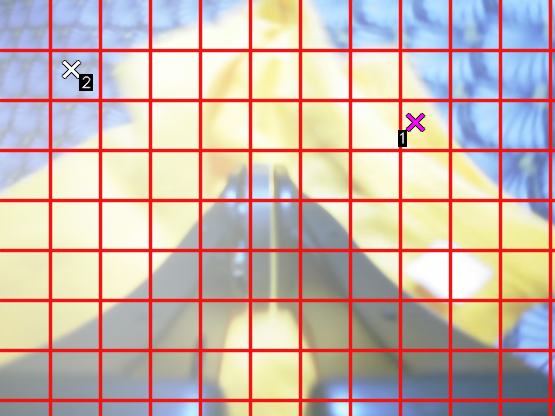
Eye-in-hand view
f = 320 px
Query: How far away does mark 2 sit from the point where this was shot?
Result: 20.9 cm
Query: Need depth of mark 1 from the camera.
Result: 13.7 cm
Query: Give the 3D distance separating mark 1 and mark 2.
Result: 21.9 cm
